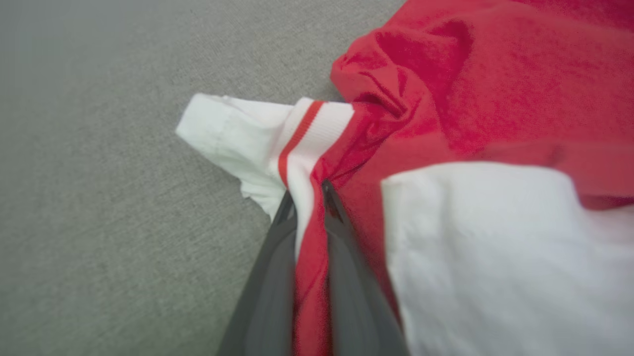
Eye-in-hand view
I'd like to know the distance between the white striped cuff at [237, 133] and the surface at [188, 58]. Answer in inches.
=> About 3.8 in, straight-line.
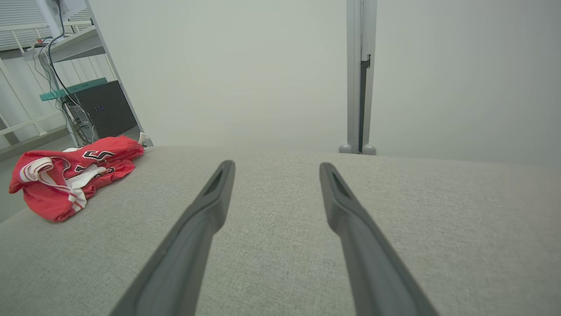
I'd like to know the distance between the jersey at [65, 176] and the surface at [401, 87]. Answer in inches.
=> About 29.3 in, straight-line.
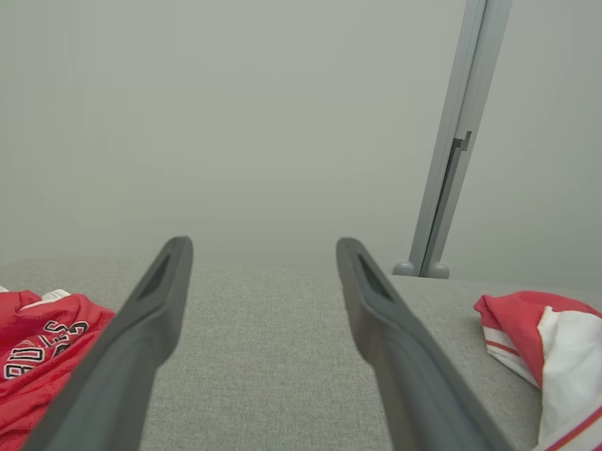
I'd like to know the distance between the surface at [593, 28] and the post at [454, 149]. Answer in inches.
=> About 10.7 in, straight-line.
